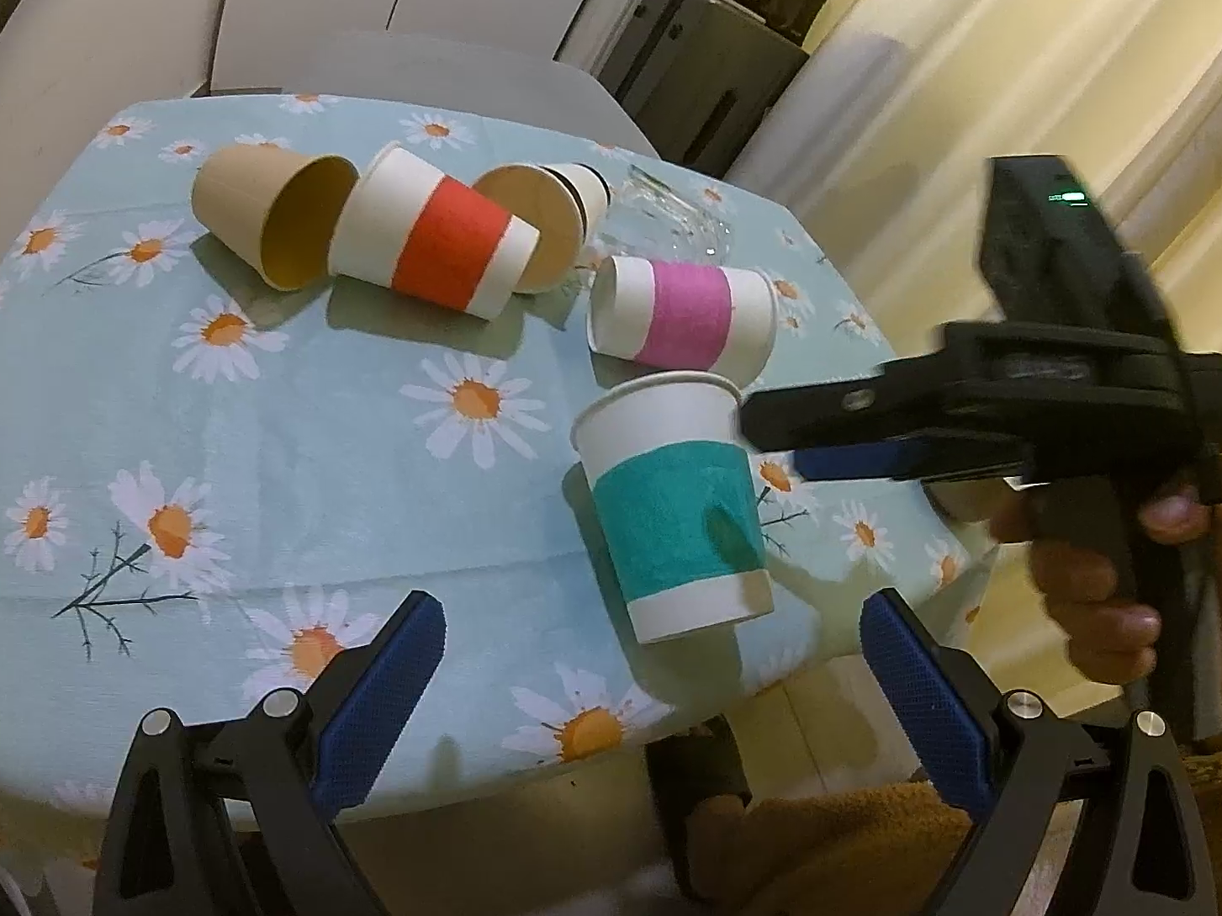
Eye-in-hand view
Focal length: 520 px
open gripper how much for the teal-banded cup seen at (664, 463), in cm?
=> It measures about 6 centimetres.
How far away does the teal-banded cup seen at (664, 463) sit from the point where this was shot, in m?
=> Estimated at 0.18 metres.
